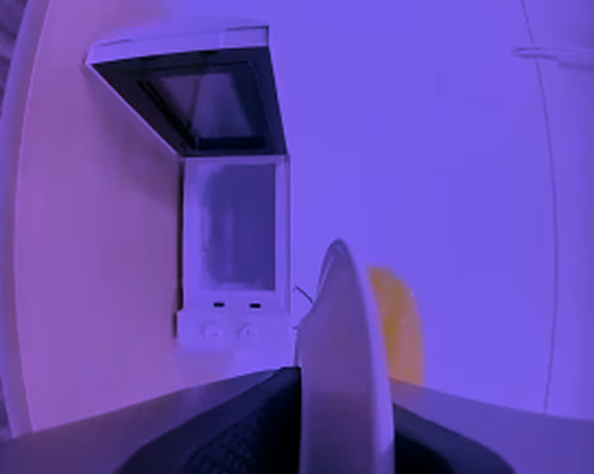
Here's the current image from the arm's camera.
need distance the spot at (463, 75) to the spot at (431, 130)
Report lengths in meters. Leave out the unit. 0.282
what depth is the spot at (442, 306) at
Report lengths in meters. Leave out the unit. 1.159
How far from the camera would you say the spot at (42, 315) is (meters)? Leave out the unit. 0.288
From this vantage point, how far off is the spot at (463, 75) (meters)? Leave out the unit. 1.119
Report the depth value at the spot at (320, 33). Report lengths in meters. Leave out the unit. 1.120
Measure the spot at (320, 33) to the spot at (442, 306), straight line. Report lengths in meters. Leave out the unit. 1.132
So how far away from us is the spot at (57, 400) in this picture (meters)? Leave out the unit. 0.299
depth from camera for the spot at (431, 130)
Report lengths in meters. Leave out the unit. 1.131
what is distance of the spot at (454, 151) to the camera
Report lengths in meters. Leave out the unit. 1.134
